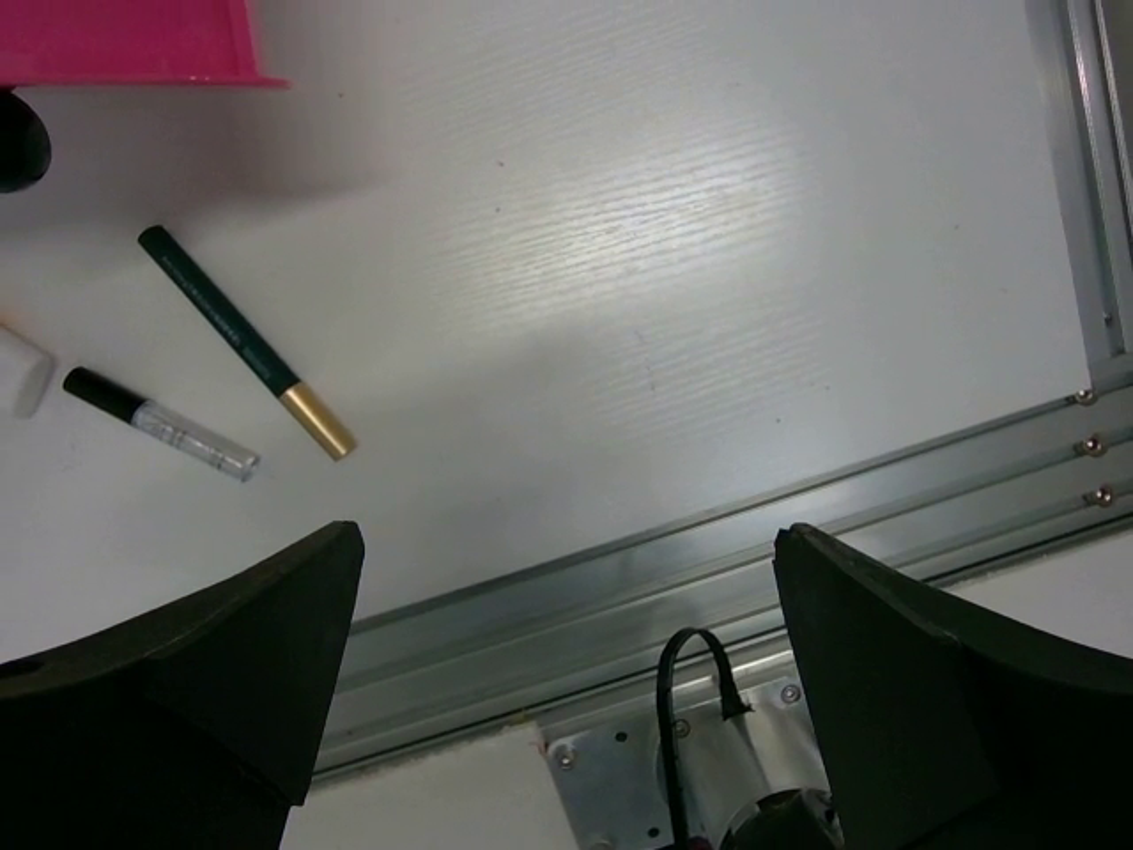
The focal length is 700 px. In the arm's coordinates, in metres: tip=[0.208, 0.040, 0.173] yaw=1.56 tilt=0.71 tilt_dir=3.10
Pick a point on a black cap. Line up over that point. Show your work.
Black cap: at (84, 385)
Where the gripper would land: (560, 419)
Error right in the picture: about -0.217 m
Error up in the picture: about 0.020 m
Picture right, in the arm's axes = (cos(yaw), sin(yaw)) = (cos(1.56), sin(1.56)) = (0.011, 1.000)
Picture up, in the arm's axes = (-sin(yaw), cos(yaw)) = (-1.000, 0.011)
Move = error right * picture right + error up * picture up = -0.217 * (0.011, 1.000) + 0.020 * (-1.000, 0.011) = (-0.022, -0.217) m
Goal = tip + move = (0.208, 0.040) + (-0.022, -0.217) = (0.186, -0.177) m
Distance to move = sqrt((-0.022)^2 + (-0.217)^2) = 0.218 m
Lined up before the move (within 0.02 m)? 0.218 >= 0.02, so no
